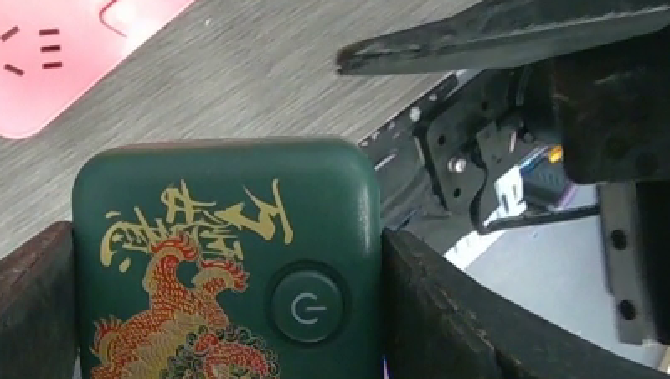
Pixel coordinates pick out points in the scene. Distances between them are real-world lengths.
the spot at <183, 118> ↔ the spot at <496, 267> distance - 275 mm
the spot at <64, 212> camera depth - 315 mm
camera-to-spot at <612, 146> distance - 204 mm
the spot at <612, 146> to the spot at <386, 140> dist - 230 mm
